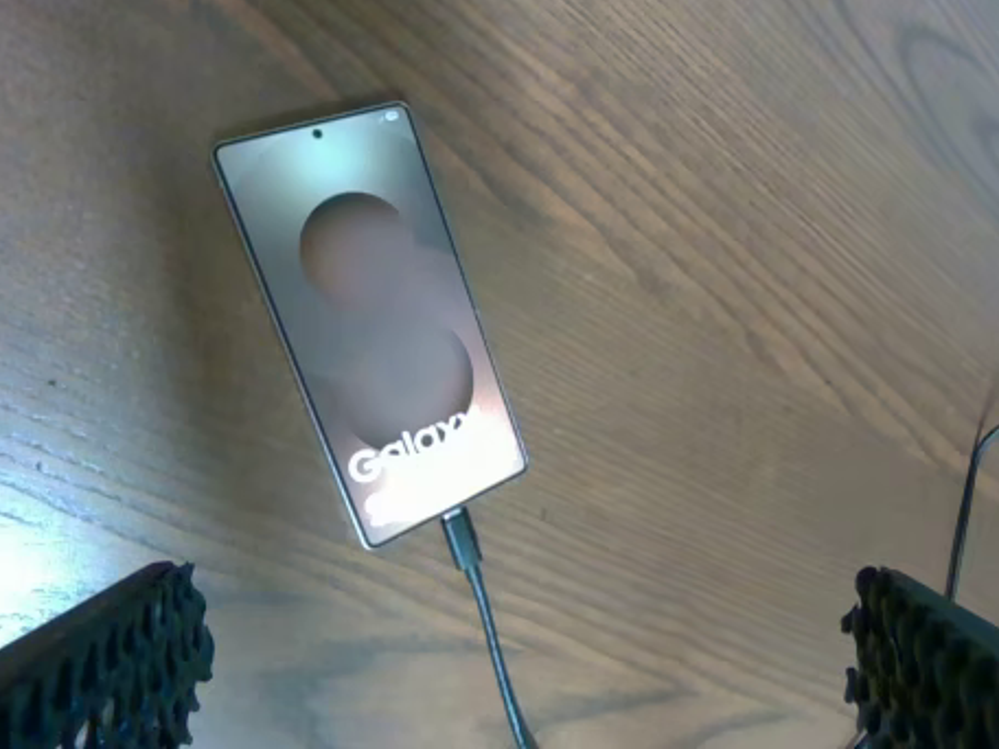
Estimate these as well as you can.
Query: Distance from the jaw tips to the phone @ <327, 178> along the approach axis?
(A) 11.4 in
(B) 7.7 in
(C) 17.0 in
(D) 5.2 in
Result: B
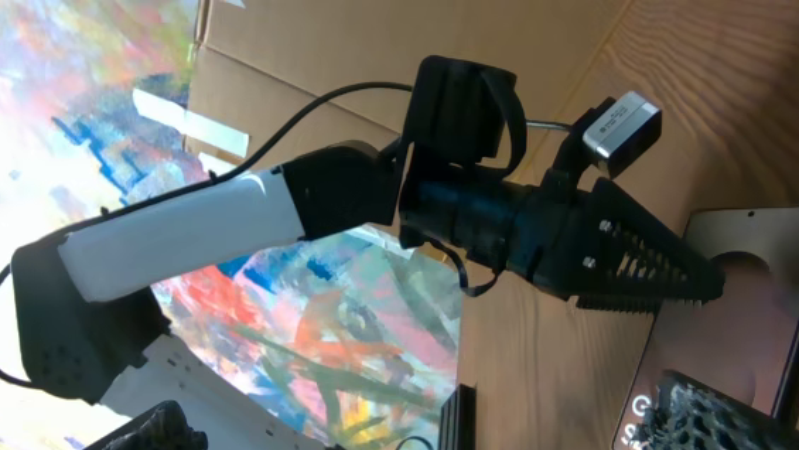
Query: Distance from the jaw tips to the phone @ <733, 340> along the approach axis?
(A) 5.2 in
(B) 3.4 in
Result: A
